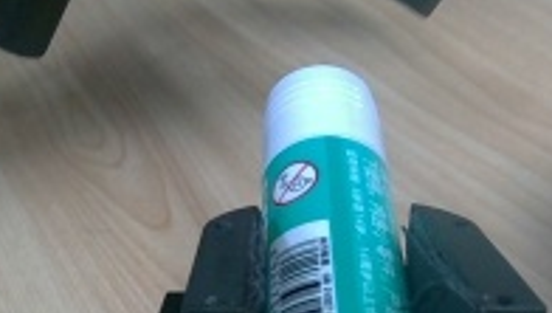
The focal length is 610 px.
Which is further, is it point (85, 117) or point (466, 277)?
point (85, 117)

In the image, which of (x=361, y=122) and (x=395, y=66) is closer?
(x=361, y=122)

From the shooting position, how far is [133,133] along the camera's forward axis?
0.765 ft

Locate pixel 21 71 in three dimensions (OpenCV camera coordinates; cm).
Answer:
(-11.0, -3.6, 27.0)

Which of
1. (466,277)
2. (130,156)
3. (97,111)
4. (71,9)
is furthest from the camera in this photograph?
(71,9)

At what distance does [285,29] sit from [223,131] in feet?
0.21

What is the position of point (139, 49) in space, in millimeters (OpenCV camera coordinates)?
(-59, -45, 271)

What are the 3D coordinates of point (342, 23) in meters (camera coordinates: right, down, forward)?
(0.028, -0.055, 0.267)

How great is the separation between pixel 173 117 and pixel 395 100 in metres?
0.08

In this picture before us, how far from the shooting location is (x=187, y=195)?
0.21 m

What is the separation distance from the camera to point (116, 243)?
0.643 feet

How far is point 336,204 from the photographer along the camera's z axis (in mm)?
90

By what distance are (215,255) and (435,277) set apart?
0.03 m

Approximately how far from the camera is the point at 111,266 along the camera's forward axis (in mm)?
190

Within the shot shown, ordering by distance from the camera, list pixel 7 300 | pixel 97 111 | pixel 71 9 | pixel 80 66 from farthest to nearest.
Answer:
pixel 71 9 → pixel 80 66 → pixel 97 111 → pixel 7 300

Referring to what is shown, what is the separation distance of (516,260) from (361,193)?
102 mm

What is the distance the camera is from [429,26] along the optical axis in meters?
0.26

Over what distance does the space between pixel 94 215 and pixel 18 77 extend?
0.10 meters

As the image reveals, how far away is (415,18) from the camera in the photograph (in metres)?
0.26

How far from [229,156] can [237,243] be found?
0.437ft

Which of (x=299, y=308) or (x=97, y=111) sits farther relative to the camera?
(x=97, y=111)

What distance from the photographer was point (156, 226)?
0.654 feet

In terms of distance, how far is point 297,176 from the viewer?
0.10 meters
